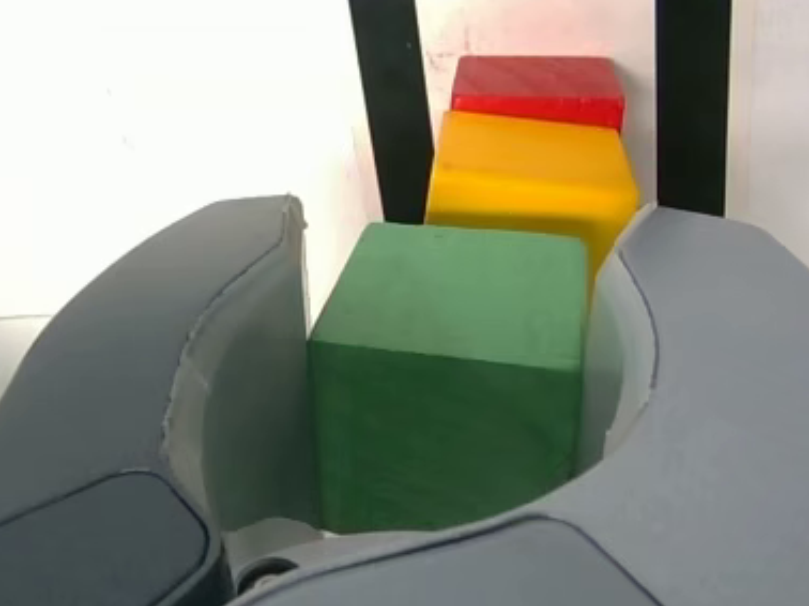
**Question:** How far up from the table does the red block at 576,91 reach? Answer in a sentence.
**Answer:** It stands 4.1 cm high.

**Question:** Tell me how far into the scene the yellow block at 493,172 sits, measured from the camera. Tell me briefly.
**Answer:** Roughly 16.6 cm from the viewpoint.

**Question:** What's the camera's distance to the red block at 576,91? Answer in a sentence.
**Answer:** That's 19.6 cm.

